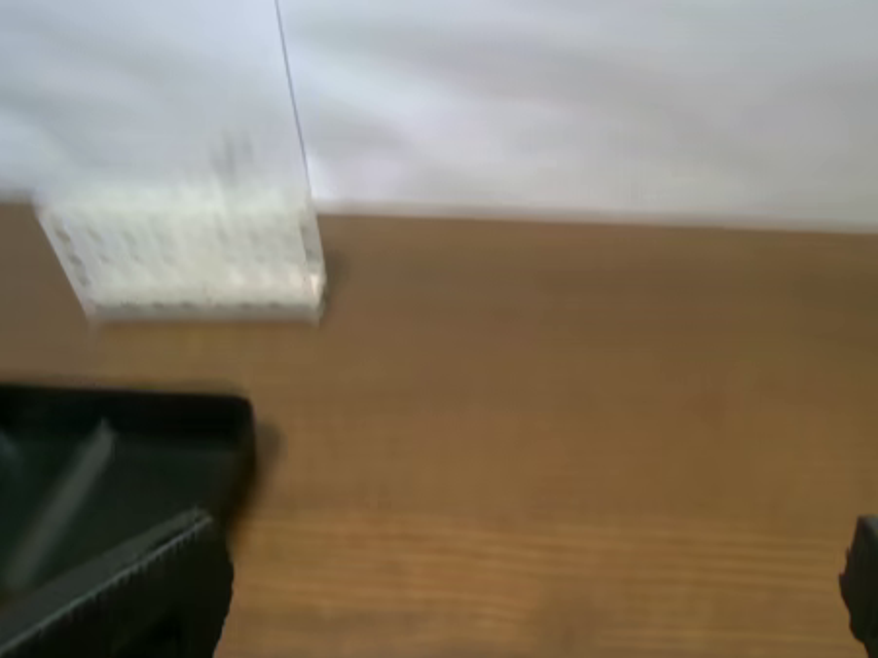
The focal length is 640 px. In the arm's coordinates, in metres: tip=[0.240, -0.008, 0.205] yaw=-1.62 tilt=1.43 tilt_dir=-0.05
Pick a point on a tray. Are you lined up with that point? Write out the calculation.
Tray: at (73, 477)
Where the gripper would land if it went straight down: below the image
Error right in the image ≈ -0.264 m
Error up in the image ≈ 0.183 m
Image right, in the arm's axes = (cos(yaw), sin(yaw)) = (cos(-1.62), sin(-1.62)) = (-0.049, -0.999)
Image up, in the arm's axes = (-sin(yaw), cos(yaw)) = (0.999, -0.049)
Move = error right · image right + error up · image up = -0.264 · (-0.049, -0.999) + 0.183 · (0.999, -0.049) = (0.196, 0.255) m
Target = tip + move = (0.240, -0.008) + (0.196, 0.255) = (0.436, 0.247) m
Distance to move = √(0.196² + 0.255²) = 0.322 m
Lined up (within 0.02 m)? 0.322 ≥ 0.02, so no
